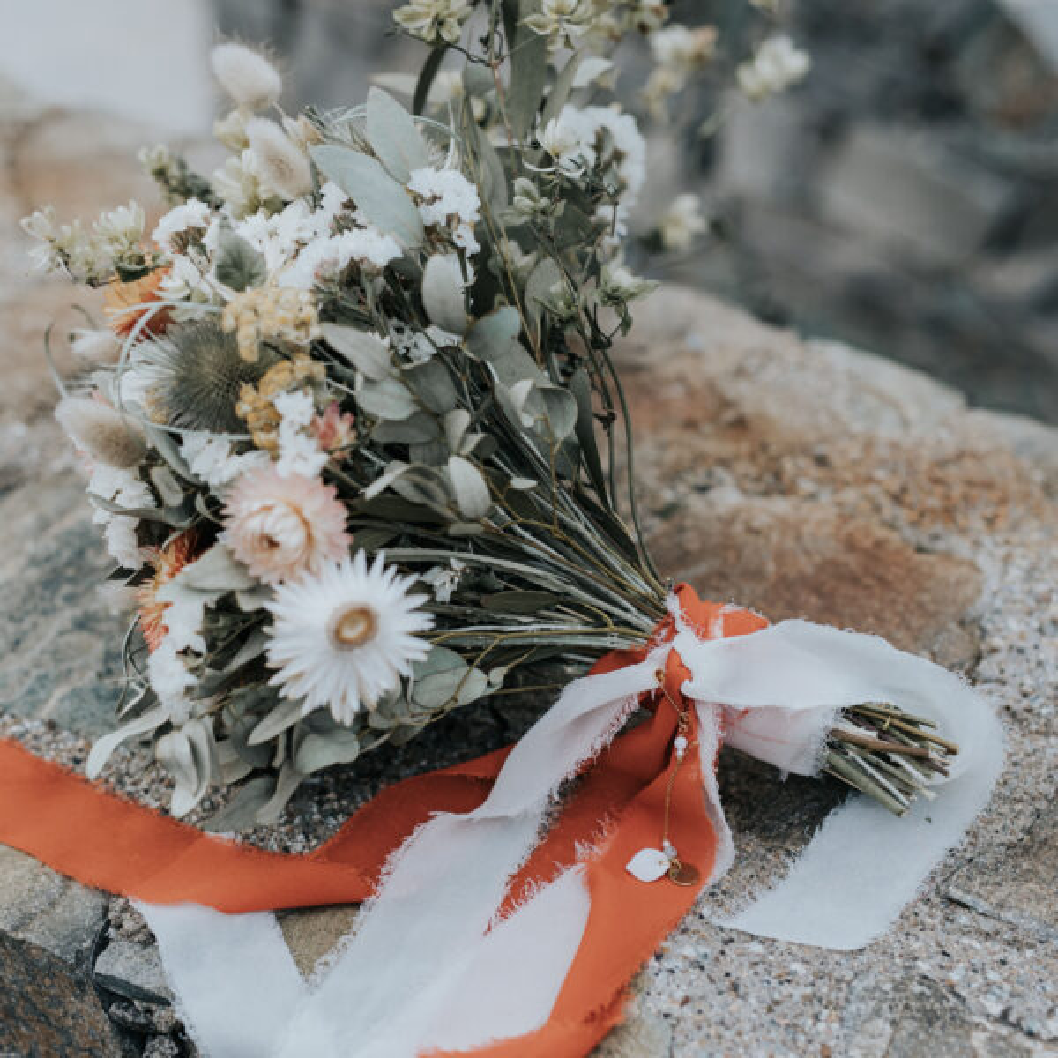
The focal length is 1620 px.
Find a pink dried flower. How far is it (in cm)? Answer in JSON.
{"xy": [284, 524], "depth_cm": 53.7}
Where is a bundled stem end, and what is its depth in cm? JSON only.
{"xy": [887, 753], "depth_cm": 62.0}
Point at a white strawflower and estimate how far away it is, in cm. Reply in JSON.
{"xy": [346, 635], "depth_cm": 53.3}
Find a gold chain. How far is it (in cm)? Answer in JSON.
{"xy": [678, 760], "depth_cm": 61.2}
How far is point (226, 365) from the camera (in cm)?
57.3
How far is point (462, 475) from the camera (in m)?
0.566
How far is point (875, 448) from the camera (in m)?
0.840
